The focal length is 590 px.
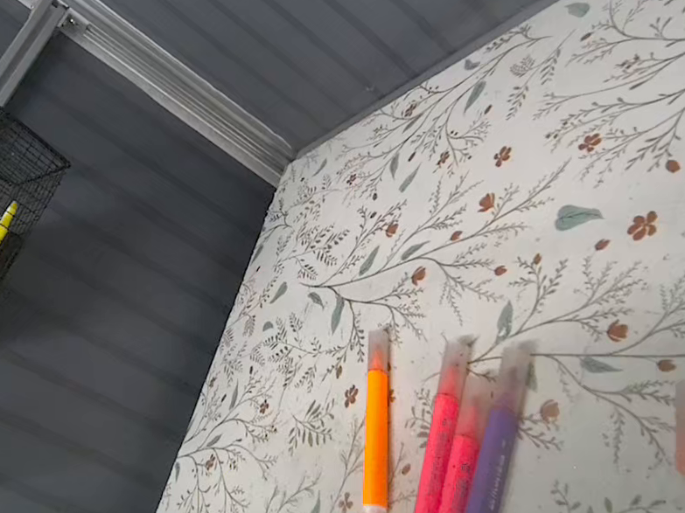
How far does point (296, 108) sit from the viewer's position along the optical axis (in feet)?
2.66

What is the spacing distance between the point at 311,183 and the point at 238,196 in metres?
0.15

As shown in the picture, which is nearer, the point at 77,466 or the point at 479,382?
the point at 479,382

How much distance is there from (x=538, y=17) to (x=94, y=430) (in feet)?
2.01

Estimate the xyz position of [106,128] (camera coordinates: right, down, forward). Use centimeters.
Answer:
(-31.5, -16.0, 73.7)

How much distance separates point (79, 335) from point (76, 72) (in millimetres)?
321

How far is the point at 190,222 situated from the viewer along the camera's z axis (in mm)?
787

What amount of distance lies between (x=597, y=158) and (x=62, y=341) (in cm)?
57.2

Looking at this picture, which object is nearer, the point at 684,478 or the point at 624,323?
the point at 684,478

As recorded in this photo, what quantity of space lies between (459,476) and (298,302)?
0.30m

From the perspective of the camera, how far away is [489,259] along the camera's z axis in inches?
17.11

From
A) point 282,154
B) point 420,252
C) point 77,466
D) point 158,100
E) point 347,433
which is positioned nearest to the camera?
point 347,433

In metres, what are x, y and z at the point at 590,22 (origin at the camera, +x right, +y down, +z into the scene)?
(0.185, -0.169, 0.476)

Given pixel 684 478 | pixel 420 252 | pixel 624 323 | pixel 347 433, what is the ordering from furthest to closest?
pixel 420 252, pixel 347 433, pixel 624 323, pixel 684 478

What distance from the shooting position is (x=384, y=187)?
0.60 m

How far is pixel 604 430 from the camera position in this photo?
31.5cm

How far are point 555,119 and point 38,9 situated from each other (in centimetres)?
61.3

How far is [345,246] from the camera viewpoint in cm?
60.2

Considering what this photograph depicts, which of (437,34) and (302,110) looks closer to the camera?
(437,34)

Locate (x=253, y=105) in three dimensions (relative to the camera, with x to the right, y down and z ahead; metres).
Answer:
(-0.133, -0.205, 0.829)

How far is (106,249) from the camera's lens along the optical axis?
707 millimetres

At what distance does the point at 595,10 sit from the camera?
1.566 feet

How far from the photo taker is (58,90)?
70.5cm
